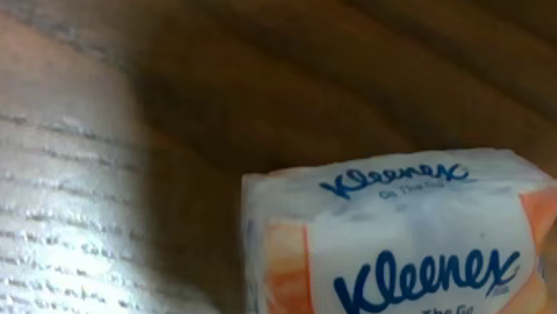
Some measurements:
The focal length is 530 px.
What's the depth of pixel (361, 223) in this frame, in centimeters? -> Somewhere near 7.4 cm.
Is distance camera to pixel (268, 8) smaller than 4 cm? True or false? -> false
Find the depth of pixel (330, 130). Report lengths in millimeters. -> About 99 mm.
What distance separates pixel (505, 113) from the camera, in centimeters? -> Looks like 10.3 cm.
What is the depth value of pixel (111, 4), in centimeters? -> About 9.0 cm from the camera.
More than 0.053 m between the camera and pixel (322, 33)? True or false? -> true
